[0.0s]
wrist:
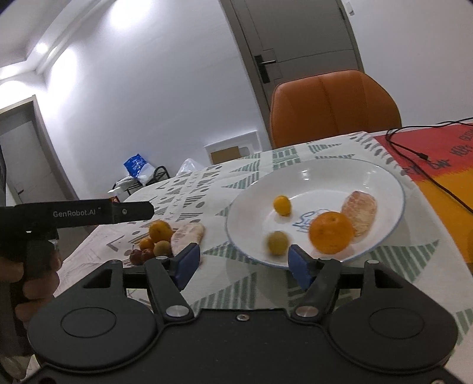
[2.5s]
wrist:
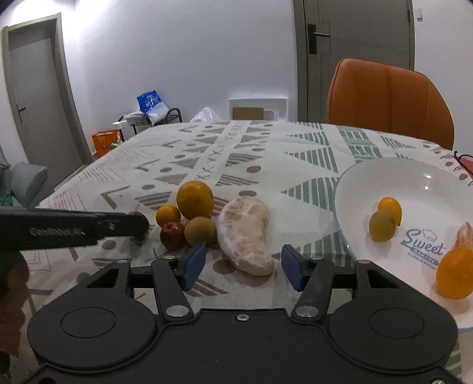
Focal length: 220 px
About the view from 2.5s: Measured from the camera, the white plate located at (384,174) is 20 centimetres away.
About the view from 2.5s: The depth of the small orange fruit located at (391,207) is 17 centimetres.
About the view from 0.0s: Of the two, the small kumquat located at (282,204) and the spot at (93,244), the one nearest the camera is the small kumquat located at (282,204).
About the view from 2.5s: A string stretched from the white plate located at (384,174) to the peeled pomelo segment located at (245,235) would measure 16 centimetres.
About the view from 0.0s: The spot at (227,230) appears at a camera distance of 24 centimetres.
